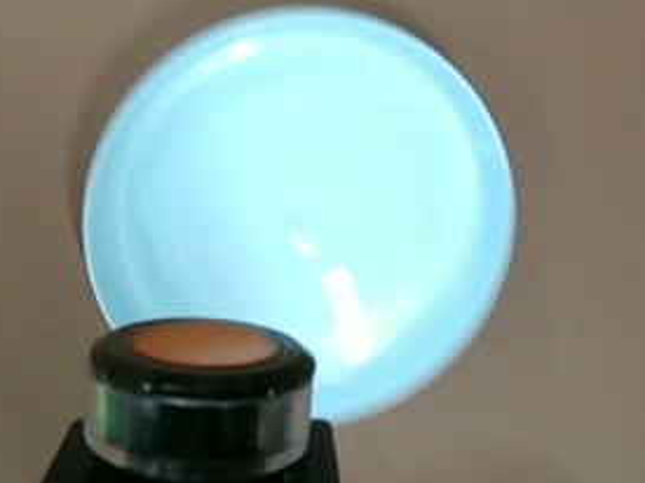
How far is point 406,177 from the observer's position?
15.85 inches

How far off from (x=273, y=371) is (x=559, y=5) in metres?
0.303

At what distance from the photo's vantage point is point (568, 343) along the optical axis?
17.94 inches

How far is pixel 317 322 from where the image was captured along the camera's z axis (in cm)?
41.6

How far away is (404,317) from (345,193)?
65mm

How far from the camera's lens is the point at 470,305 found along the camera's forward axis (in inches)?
16.50

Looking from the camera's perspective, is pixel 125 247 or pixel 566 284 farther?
pixel 566 284

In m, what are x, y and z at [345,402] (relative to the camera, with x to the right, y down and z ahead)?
(0.010, 0.072, 0.423)

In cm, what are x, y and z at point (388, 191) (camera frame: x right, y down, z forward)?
(2.8, -2.3, 40.4)

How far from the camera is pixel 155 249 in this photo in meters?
0.394

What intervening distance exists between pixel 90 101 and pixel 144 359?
0.827 ft

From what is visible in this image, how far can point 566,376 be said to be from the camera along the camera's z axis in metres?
0.462

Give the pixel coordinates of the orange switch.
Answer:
(195, 418)

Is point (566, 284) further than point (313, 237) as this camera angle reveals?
Yes

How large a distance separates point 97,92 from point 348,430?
0.658ft

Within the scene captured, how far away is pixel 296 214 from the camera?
1.312 ft

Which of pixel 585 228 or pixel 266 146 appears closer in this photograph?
pixel 266 146

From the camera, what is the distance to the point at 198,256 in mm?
398
